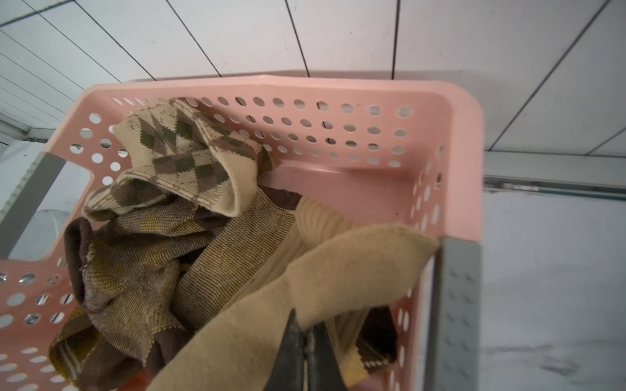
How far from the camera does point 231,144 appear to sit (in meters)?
0.145

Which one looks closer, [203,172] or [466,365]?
[466,365]

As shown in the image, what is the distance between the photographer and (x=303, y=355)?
7.2 centimetres

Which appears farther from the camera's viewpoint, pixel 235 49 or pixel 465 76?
pixel 235 49

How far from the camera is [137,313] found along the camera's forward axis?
5.13 inches

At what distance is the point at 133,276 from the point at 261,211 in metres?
0.089

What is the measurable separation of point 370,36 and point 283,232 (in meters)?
0.115

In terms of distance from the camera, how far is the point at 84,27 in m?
0.171

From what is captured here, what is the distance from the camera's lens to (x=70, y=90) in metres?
0.265

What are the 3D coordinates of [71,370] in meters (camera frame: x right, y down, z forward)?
(-0.161, 0.114, 0.152)

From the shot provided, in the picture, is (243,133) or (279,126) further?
(243,133)

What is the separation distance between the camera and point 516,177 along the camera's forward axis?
0.517 ft

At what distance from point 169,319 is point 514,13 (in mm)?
220

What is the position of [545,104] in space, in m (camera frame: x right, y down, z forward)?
(0.139, -0.049, 0.125)

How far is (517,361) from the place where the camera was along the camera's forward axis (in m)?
0.119

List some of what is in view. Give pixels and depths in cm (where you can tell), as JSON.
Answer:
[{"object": "plain tan sock", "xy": [338, 270]}, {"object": "pink basket", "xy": [338, 85], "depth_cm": 11.4}]

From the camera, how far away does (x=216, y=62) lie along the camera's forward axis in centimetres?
16.6

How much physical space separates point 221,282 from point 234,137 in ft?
0.292
